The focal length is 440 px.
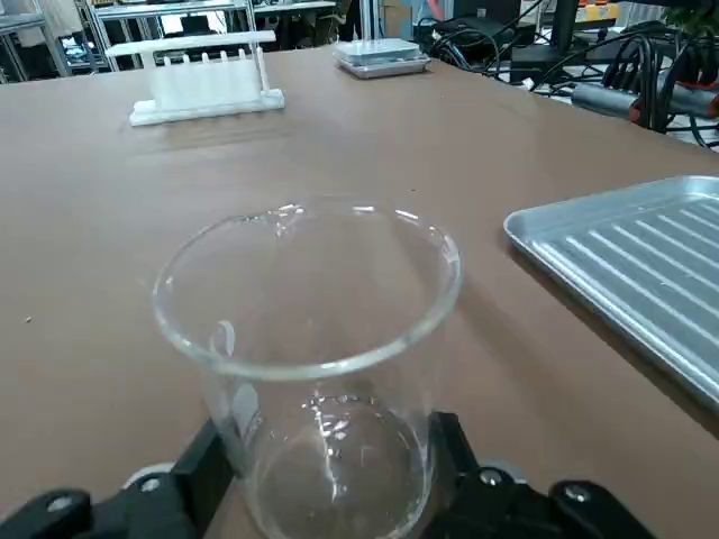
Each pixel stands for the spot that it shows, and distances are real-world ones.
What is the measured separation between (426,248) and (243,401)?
8.7 centimetres

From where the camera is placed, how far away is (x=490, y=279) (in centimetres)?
26.9

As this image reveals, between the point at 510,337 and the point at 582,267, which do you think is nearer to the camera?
the point at 510,337

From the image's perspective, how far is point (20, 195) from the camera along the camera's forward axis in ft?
1.408

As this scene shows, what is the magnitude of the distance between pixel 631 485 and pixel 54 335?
0.962 feet

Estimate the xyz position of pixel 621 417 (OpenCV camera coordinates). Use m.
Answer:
(0.110, 0.062, 0.182)

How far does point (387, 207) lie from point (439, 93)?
1.296ft

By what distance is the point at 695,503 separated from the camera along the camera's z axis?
15.2 centimetres

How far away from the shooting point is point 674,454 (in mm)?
167

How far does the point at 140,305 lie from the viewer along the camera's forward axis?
26.7 centimetres

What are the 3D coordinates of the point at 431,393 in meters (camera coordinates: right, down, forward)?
(0.032, 0.055, 0.196)

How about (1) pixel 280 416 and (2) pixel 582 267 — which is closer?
(1) pixel 280 416

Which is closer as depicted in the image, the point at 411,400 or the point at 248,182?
the point at 411,400

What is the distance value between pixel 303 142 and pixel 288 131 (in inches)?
2.04

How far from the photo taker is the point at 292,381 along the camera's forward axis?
0.359ft

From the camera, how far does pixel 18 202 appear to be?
0.416 m

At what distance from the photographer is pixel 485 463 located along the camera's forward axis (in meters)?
0.161

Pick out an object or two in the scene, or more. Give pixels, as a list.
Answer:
- beaker [309, 359]
